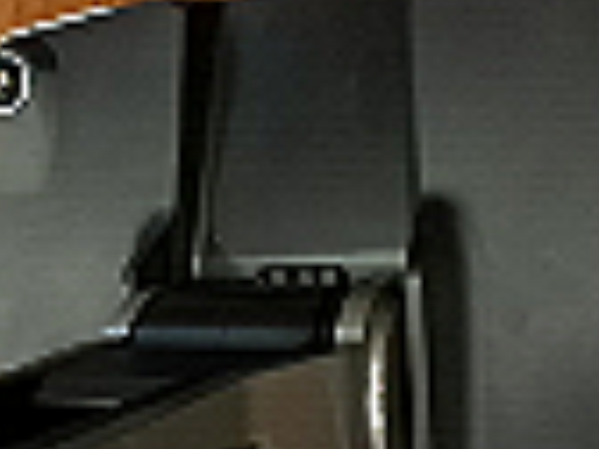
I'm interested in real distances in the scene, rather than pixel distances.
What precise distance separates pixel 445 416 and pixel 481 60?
22.9cm

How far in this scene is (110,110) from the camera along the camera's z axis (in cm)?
54.5

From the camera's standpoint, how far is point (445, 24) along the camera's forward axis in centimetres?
42.6

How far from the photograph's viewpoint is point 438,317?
39.5cm

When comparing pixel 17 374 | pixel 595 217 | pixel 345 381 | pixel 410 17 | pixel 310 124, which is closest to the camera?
pixel 17 374

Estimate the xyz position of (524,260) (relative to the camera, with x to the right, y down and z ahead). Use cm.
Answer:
(14.0, 2.2, 39.0)

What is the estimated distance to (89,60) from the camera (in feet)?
1.821

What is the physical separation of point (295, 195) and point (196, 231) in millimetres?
87

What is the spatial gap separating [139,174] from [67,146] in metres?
0.076

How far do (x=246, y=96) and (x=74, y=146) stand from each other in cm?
15.0

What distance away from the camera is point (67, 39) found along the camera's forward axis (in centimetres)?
56.8

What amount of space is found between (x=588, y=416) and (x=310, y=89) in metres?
0.305

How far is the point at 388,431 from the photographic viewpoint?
0.347 m

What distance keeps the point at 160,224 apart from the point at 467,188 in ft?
0.795

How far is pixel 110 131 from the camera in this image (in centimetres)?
54.4

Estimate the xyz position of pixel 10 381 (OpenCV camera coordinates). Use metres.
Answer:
(-0.117, 0.064, 0.281)

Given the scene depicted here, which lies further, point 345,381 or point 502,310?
point 502,310

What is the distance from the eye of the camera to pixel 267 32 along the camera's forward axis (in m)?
0.533

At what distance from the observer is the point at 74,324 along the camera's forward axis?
1.775 feet

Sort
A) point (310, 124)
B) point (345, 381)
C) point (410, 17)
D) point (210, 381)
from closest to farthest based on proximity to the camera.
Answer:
point (210, 381) → point (345, 381) → point (410, 17) → point (310, 124)

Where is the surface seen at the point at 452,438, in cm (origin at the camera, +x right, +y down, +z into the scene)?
(9.3, 12.9, 38.7)

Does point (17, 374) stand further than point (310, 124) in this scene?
No

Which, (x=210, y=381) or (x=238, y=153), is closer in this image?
(x=210, y=381)
